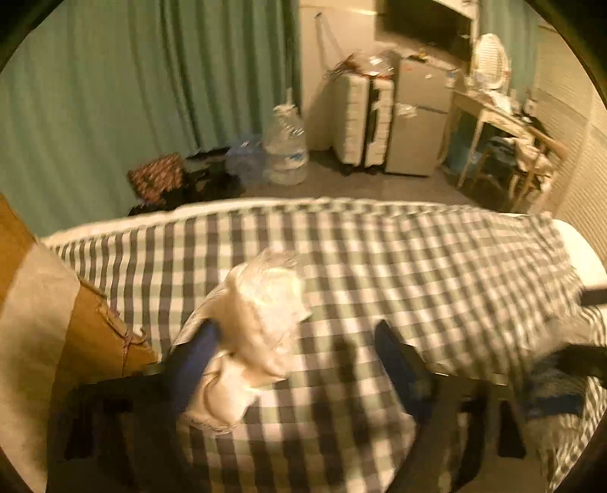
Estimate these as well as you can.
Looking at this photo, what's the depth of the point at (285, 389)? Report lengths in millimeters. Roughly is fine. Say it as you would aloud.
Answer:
one hundred ten millimetres
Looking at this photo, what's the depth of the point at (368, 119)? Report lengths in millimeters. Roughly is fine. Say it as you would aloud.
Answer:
one thousand seventy-nine millimetres
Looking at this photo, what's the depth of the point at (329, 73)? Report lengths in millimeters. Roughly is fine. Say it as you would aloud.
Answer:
one thousand one hundred sixty-four millimetres
